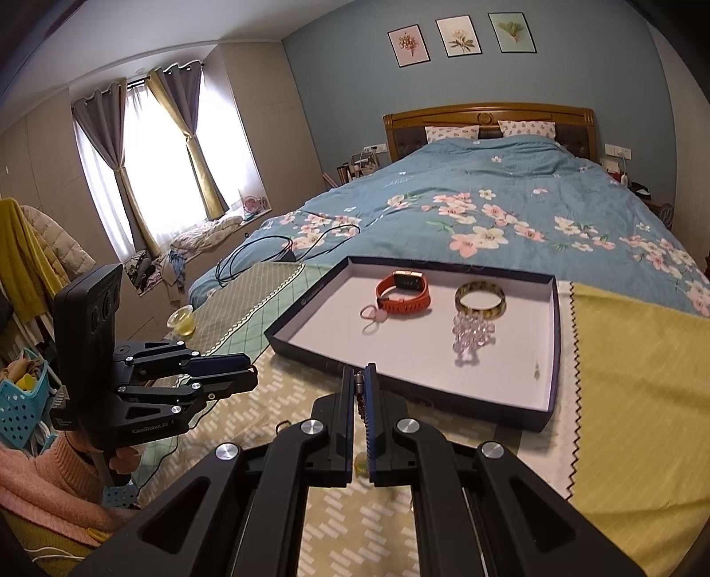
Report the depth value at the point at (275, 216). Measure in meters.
about 2.498 m
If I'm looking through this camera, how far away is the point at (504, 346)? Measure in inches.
about 9.5 in
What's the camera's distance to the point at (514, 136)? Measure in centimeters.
about 138.4 cm
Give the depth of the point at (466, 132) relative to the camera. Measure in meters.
about 1.617 m
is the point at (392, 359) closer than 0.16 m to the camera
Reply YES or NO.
NO
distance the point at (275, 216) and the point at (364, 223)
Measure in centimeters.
about 185.6 cm
